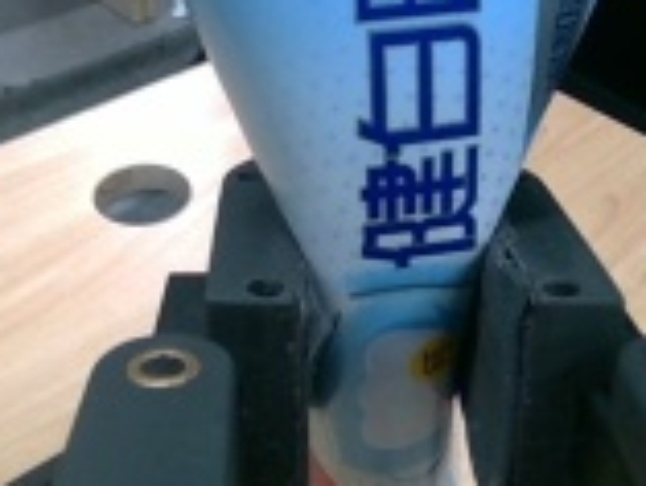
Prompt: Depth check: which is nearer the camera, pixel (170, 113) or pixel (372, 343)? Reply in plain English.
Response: Between pixel (372, 343) and pixel (170, 113), the nearer to the camera turns out to be pixel (372, 343).

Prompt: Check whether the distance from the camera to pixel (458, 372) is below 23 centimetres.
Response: yes

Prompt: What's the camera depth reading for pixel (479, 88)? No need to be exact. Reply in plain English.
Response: From where the picture was taken, pixel (479, 88) is about 8 centimetres away.

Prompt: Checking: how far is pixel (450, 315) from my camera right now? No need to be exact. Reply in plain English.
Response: The range from the camera to pixel (450, 315) is 9 centimetres.

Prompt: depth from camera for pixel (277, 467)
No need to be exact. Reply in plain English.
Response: The distance from the camera to pixel (277, 467) is 8 centimetres.

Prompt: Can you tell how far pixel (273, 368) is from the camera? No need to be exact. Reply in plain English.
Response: The z-distance from the camera to pixel (273, 368) is 8 centimetres.

